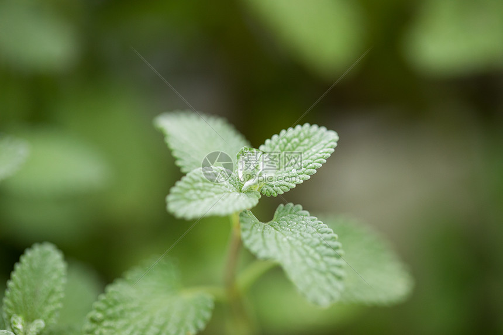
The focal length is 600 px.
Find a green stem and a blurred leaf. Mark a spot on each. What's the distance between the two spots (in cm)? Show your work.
Green stem: pixel (253, 273), depth ≈ 18.2 cm
Blurred leaf: pixel (150, 305), depth ≈ 16.4 cm
Offset across the image ≈ 2.9 cm
Depth offset = 18.2 - 16.4 = 1.8 cm
Straight-line distance = √(offset across the image² + depth offset²) = √(2.9² + 1.8²) = 3.4 cm
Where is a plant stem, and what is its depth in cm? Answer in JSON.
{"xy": [233, 255], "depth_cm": 17.5}
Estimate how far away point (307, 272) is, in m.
0.14
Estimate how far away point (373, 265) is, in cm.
19.5
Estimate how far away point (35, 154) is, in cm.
23.9
